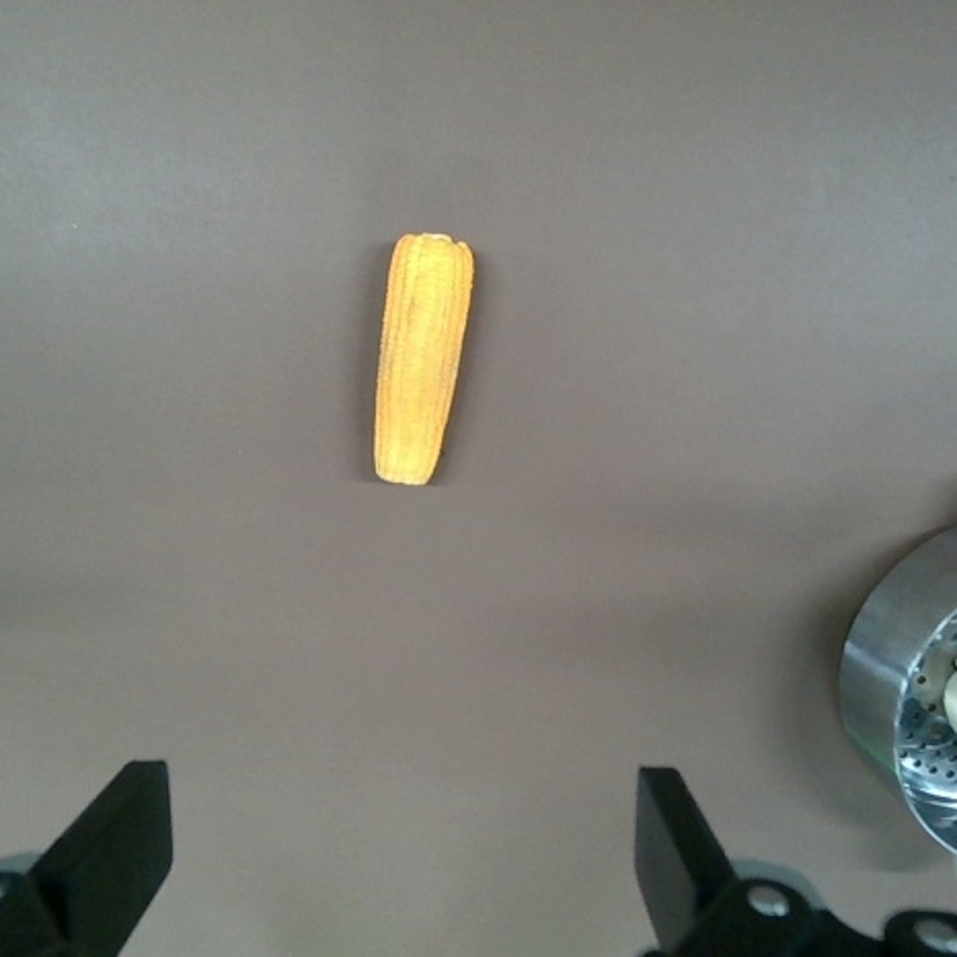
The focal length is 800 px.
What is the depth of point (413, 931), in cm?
62.5
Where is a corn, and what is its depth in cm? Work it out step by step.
Position in the image: (428, 296)
Edge pixels: (405, 484), (436, 235)
Apparent size = sqrt((436 - 405)**2 + (484 - 235)**2) = 251 px
Actual size ~ 15.2 cm
Depth = focal length * actual size / apparent size = 800 * 15.2 / 251 = 48.4 cm
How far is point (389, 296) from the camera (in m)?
0.484
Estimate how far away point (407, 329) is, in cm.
47.6
